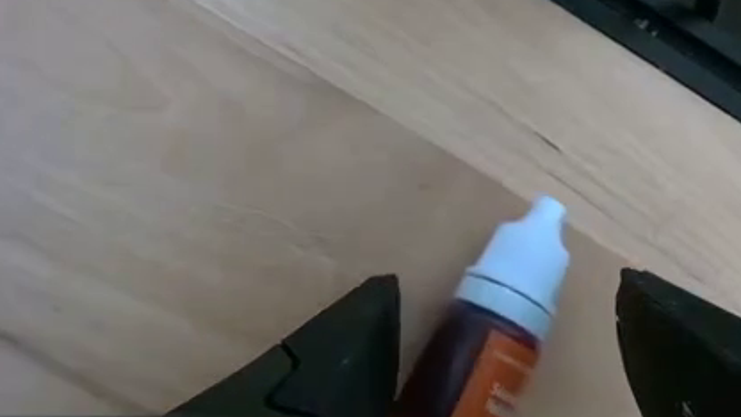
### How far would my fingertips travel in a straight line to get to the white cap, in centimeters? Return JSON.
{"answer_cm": 0.6}

